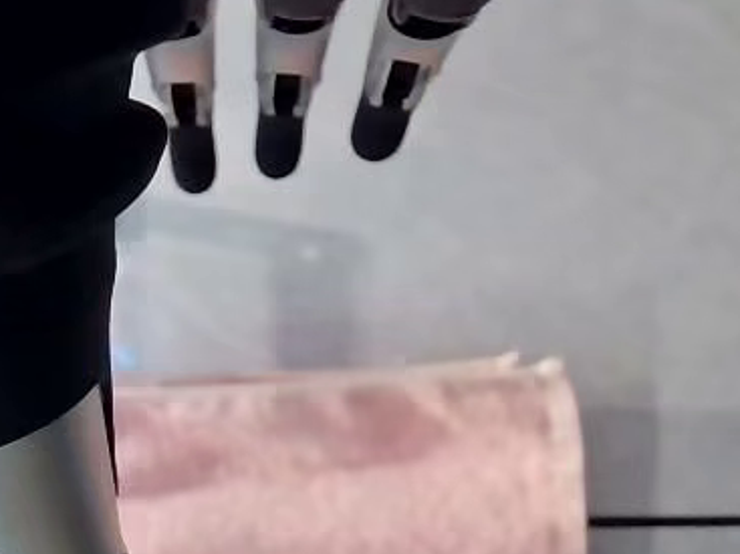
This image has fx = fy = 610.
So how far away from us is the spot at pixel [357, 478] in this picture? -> around 41.9 cm
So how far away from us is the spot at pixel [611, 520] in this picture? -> around 49.6 cm
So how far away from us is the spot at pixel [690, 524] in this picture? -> around 50.4 cm
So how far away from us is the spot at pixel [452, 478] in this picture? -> around 41.8 cm
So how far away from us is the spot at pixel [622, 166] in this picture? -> around 49.7 cm
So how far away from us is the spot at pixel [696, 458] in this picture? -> around 50.2 cm
